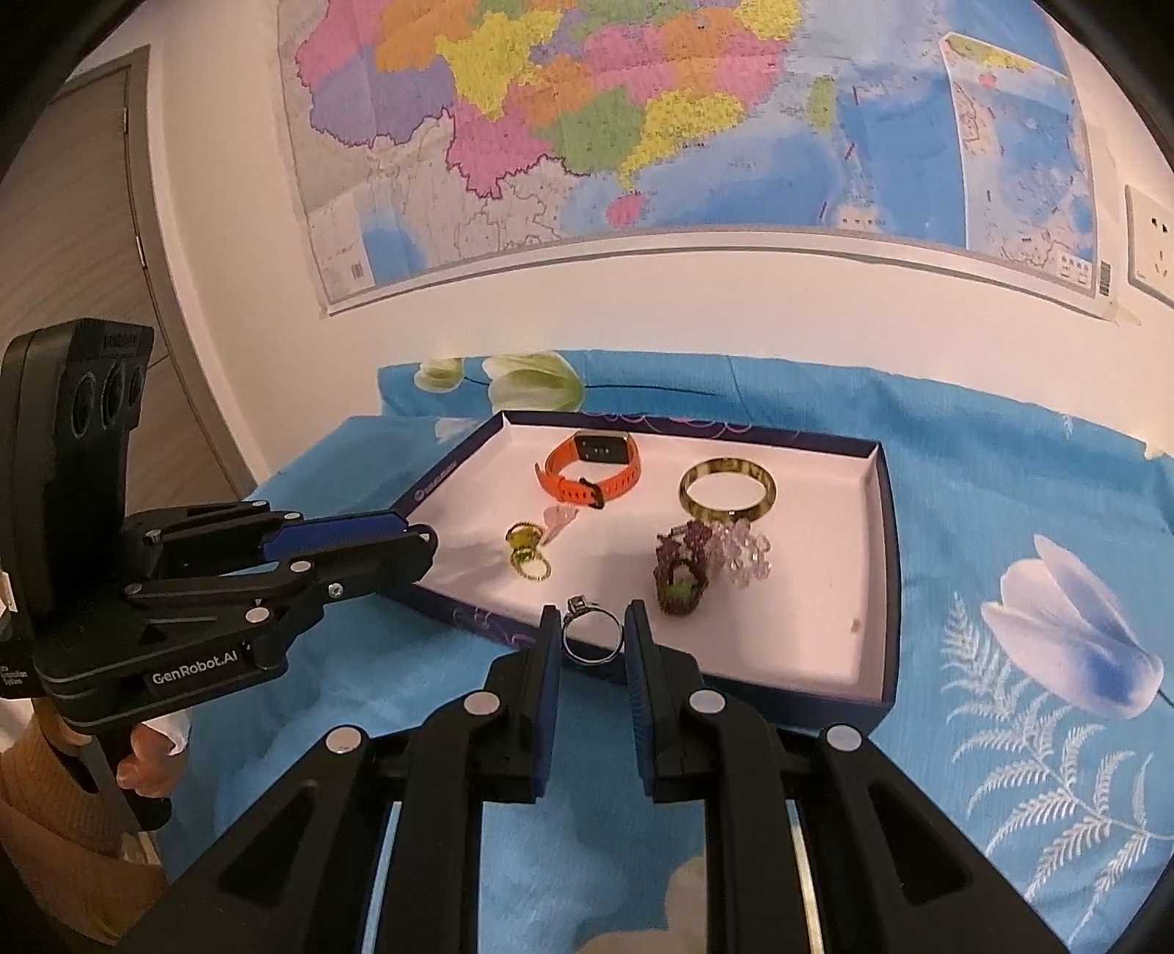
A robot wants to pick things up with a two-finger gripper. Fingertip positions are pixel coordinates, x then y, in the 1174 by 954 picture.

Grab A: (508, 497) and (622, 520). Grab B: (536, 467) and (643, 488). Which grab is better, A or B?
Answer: B

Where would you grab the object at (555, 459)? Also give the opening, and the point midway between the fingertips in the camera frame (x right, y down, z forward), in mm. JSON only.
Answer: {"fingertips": [[525, 487], [651, 460]], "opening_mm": 90, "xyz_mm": [-1, -24, 312]}

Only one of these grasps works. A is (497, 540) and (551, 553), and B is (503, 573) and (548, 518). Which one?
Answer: A

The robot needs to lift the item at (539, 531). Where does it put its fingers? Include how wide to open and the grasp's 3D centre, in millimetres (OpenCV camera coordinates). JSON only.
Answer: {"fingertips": [[495, 540], [554, 551]], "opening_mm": 43, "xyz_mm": [-40, 23, 270]}

